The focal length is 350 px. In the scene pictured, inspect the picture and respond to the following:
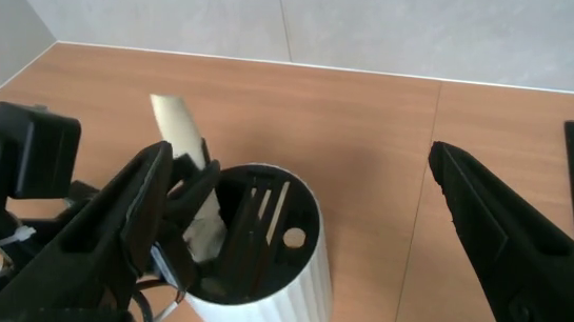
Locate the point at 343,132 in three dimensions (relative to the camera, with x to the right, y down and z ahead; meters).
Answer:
(0.108, -0.055, 0.663)

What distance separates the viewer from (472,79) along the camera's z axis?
670mm

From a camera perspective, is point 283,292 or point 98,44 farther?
point 98,44

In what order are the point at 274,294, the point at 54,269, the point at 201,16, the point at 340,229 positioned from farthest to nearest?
the point at 201,16 > the point at 340,229 > the point at 274,294 > the point at 54,269

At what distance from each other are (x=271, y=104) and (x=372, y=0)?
0.28m

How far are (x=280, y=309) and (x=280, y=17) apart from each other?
591mm

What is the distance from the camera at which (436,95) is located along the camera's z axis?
0.67 metres

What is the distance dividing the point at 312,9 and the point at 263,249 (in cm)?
52.3

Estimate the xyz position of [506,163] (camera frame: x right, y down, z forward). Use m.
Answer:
(0.356, 0.004, 0.565)

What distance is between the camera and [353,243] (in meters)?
0.52

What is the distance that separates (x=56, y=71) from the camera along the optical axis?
97.1cm

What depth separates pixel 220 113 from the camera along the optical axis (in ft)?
2.49

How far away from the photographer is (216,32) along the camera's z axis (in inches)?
31.67

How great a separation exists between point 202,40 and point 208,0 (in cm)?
12.5

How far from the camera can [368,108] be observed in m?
0.69

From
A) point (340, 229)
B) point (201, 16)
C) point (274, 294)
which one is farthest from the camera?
point (201, 16)

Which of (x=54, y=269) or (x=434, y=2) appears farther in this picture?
(x=434, y=2)

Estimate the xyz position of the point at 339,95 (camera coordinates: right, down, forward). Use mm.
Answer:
(110, -138, 724)

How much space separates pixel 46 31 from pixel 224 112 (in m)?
0.70

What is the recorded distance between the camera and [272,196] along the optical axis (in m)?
0.34

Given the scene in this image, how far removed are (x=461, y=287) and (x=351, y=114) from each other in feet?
1.19

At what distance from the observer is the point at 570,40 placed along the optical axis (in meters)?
0.56

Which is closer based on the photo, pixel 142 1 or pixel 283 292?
pixel 283 292
